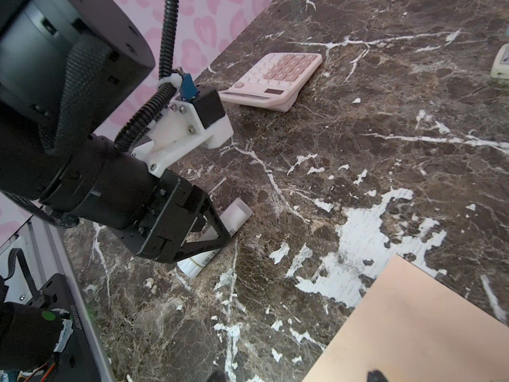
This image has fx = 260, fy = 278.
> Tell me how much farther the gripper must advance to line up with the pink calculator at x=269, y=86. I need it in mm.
Around 365 mm to go.
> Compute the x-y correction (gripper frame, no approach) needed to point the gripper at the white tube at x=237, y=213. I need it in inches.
To line the gripper up with the white tube at x=237, y=213 in its own frame, it should move 2.4 in left and 1.8 in down.
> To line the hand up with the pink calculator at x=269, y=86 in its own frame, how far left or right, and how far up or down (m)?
Move the gripper 0.032 m left and 0.072 m up.
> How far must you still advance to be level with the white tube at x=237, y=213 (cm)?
Estimated 20.6 cm.
